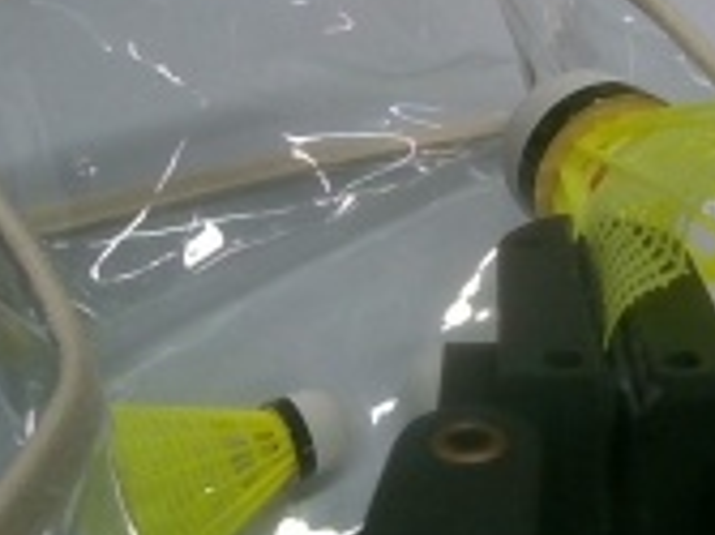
From the viewpoint of this photo, pixel x=537, y=318 is 9.0 cm away.
Relative to the camera, pixel x=348, y=327 sits at a depth of 33.3 cm.
From where the picture was taken, pixel x=87, y=434 is about 12.1 cm away.
distance from pixel x=490, y=524 to pixel x=160, y=502 is roughly 21.2 cm
Relative to the camera, pixel x=670, y=477 sits at a depth of 7.6 cm.
In this photo, of pixel x=160, y=502 and pixel x=481, y=156, the more distant one is pixel x=481, y=156.
The Euclidean distance from pixel x=670, y=477 to pixel x=87, y=434 measures 7.4 cm.
